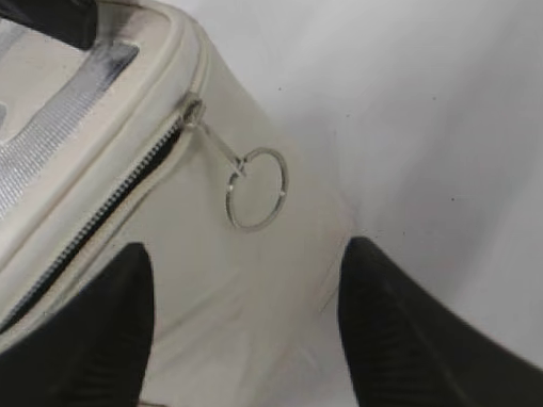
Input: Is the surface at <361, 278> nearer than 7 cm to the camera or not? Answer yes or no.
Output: No
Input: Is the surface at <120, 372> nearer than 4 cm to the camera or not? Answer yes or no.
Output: No
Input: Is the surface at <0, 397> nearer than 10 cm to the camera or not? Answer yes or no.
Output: Yes
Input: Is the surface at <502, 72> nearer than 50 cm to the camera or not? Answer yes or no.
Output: Yes
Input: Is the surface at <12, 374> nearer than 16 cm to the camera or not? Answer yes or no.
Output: Yes
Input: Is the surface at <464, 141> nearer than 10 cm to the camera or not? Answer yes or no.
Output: No
